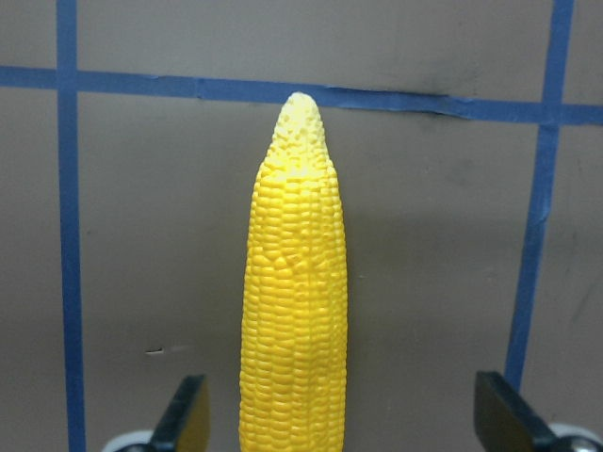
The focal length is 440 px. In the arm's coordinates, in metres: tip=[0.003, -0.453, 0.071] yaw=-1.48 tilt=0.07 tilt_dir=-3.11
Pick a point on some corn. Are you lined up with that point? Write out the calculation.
Corn: pixel (294, 331)
Where the gripper would land: (332, 346)
Offset right in the picture ≈ -0.016 m
Offset up in the picture ≈ 0.009 m
Picture right, in the arm's axes = (cos(yaw), sin(yaw)) = (cos(-1.48), sin(-1.48)) = (0.091, -0.996)
Picture up, in the arm's axes = (-sin(yaw), cos(yaw)) = (0.996, 0.091)
Move = offset right × picture right + offset up × picture up = -0.016 × (0.091, -0.996) + 0.009 × (0.996, 0.091) = (0.008, 0.017) m
New position = tip + move = (0.003, -0.453) + (0.008, 0.017) = (0.011, -0.436) m
Length of the move = √(0.008² + 0.017²) = 0.019 m
Lined up (within 0.02 m)? 0.019 < 0.02, so yes
